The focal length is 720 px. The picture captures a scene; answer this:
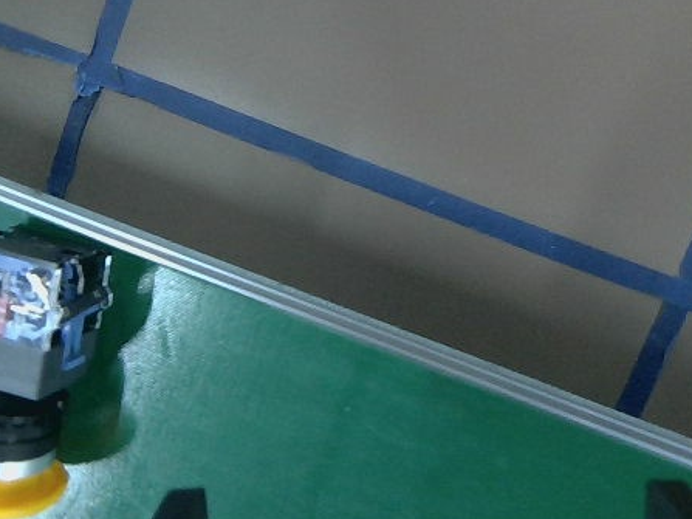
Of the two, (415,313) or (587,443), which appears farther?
(415,313)

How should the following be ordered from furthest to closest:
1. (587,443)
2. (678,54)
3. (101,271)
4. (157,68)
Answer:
(157,68) > (678,54) > (101,271) > (587,443)

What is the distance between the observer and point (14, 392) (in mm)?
226

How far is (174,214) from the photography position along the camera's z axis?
0.955ft

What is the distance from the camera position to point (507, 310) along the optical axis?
0.912ft

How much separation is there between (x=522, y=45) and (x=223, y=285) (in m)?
0.143

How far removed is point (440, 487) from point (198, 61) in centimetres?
18.1

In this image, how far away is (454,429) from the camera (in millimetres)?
216

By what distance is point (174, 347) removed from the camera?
22.5cm

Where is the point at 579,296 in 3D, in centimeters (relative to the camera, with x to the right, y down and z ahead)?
(8.9, 1.4, 27.4)

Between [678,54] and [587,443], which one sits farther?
[678,54]

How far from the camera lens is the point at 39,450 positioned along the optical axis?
232mm

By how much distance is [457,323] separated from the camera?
281mm

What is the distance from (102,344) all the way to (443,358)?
106 mm

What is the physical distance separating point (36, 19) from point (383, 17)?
13.9 cm

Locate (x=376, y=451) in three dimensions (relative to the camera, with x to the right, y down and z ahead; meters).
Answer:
(0.009, 0.058, 0.221)

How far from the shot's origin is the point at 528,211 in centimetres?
27.2

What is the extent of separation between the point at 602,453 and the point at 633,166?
11.2 cm

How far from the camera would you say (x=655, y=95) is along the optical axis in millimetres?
261

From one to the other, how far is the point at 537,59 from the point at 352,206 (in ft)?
0.293

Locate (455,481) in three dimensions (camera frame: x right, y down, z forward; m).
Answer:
(0.033, 0.067, 0.219)

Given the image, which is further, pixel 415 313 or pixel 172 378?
pixel 415 313

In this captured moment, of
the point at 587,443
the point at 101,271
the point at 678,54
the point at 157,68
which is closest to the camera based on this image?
the point at 587,443
